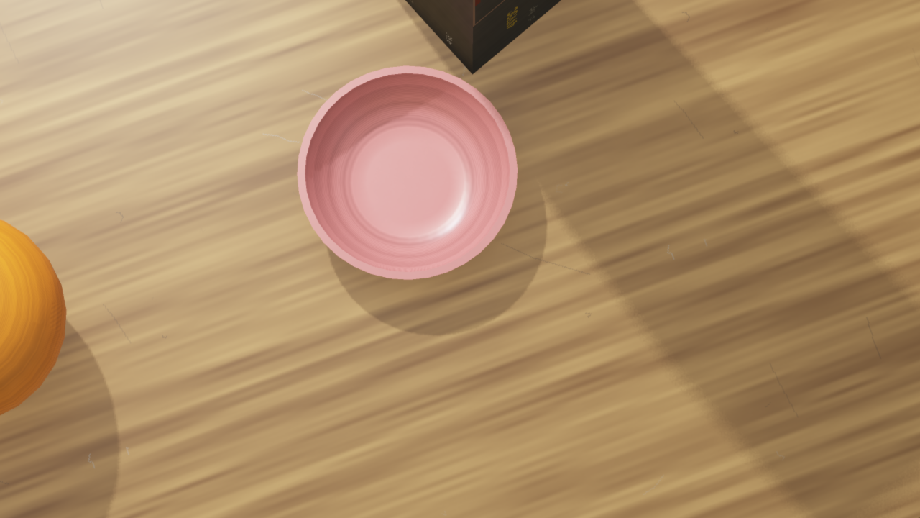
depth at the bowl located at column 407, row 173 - 96.2 cm
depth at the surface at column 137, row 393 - 94.8 cm
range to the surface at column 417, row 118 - 96.6 cm
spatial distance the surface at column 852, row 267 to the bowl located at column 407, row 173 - 18.0 cm
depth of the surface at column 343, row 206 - 95.8 cm
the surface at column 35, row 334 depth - 89.5 cm
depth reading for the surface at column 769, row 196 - 96.4 cm
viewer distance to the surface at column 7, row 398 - 90.0 cm
